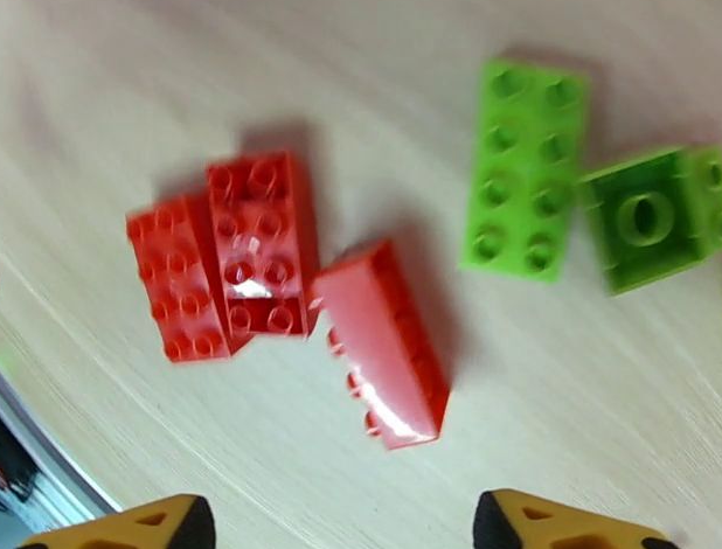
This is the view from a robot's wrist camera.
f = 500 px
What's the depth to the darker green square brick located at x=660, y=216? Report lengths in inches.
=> 4.2 inches
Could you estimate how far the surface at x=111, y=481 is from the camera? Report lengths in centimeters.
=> 25.6 centimeters
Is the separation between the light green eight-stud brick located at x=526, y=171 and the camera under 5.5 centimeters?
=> No
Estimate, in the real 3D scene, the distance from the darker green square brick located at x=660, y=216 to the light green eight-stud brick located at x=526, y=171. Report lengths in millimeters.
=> 42 millimeters
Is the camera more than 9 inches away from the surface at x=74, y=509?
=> Yes
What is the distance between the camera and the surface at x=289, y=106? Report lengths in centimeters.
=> 16.7 centimeters
